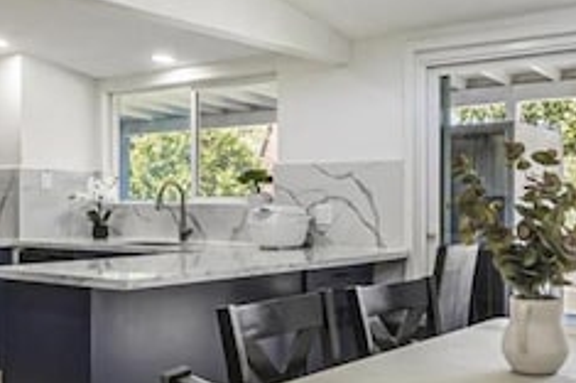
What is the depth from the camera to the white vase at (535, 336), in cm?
189.4
